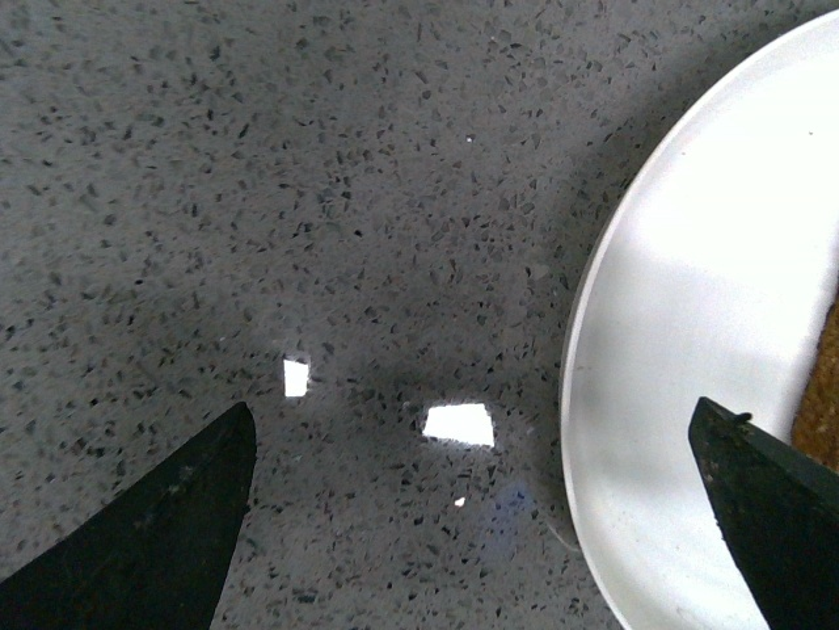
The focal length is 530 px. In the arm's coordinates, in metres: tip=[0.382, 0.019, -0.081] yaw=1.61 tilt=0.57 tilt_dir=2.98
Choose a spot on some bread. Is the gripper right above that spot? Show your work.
Bread: pixel (817, 419)
Going straight down, the gripper lands at: (446, 402)
Offset right in the image ≈ 0.097 m
Offset up in the image ≈ -0.004 m
Image right, in the arm's axes = (cos(yaw), sin(yaw)) = (cos(1.61), sin(1.61)) = (-0.039, 0.999)
Image up, in the arm's axes = (-sin(yaw), cos(yaw)) = (-0.999, -0.039)
Move = offset right × image right + offset up × image up = 0.097 × (-0.039, 0.999) + (-0.004) × (-0.999, -0.039) = (0.000, 0.097) m
Target = tip + move = (0.382, 0.019) + (0.000, 0.097) = (0.382, 0.116) m
Length of the move = √(0.000² + 0.097²) = 0.097 m
Lined up (within 0.02 m)? 0.097 ≥ 0.02, so no
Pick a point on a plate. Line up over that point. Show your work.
Plate: pixel (709, 285)
Going straight down, the gripper lands at: (446, 402)
Offset right in the image ≈ 0.067 m
Offset up in the image ≈ 0.030 m
Image right, in the arm's axes = (cos(yaw), sin(yaw)) = (cos(1.61), sin(1.61)) = (-0.039, 0.999)
Image up, in the arm's axes = (-sin(yaw), cos(yaw)) = (-0.999, -0.039)
Move = offset right × image right + offset up × image up = 0.067 × (-0.039, 0.999) + 0.030 × (-0.999, -0.039) = (-0.033, 0.066) m
Target = tip + move = (0.382, 0.019) + (-0.033, 0.066) = (0.349, 0.085) m
Length of the move = √((-0.033)² + 0.066²) = 0.074 m
Lined up before moving (within 0.02 m)? 0.074 ≥ 0.02, so no
